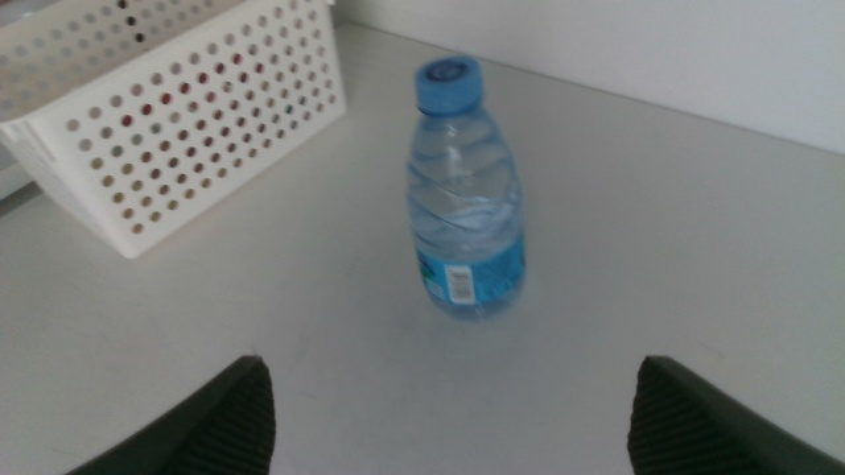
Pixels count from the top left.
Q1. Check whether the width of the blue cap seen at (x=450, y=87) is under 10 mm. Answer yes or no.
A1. No

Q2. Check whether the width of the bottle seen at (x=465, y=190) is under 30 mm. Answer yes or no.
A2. No

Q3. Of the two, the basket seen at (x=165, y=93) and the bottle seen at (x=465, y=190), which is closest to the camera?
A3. The bottle

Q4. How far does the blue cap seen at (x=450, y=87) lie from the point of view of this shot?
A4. Roughly 10.8 in

